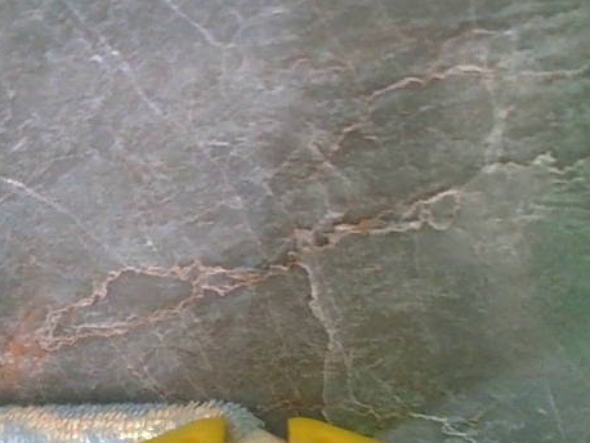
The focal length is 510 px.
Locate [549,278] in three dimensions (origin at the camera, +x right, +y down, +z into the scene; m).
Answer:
(0.040, 0.009, 0.083)

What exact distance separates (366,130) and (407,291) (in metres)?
0.027

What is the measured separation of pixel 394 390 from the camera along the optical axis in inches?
3.47

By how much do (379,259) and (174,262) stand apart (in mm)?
36

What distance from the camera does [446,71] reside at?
0.080 metres

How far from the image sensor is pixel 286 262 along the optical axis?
8.7 cm

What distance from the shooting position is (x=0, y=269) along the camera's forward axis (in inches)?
3.64

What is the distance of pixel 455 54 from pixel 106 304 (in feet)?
0.239

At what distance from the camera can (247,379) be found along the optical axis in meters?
0.091

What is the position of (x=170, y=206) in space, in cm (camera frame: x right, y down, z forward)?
(-2.2, -0.3, 8.7)

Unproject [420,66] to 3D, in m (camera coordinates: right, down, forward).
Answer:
(0.019, -0.024, 0.080)

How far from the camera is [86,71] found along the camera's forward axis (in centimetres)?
8.5

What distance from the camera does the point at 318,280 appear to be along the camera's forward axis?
0.284ft

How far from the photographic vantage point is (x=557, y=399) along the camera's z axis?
0.280 ft

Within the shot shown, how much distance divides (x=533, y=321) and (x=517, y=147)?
28mm

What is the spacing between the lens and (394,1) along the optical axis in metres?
0.079

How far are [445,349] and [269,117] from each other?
0.160 feet

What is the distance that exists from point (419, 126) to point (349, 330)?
36mm
